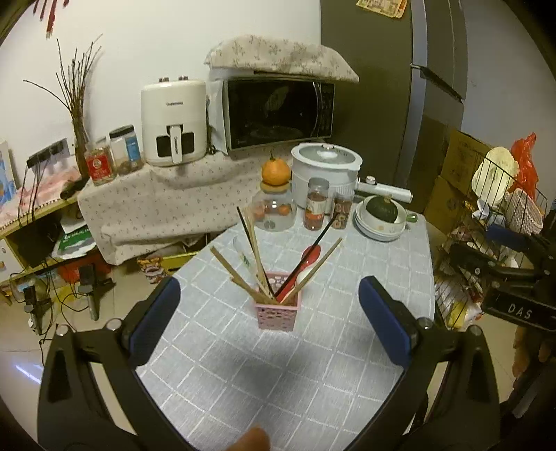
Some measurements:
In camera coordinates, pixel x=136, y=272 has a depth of 78cm.
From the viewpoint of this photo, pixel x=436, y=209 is 100cm away.
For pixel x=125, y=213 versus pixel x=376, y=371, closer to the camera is pixel x=376, y=371.
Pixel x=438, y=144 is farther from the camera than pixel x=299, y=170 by 14cm.
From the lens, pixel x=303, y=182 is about 64cm away.
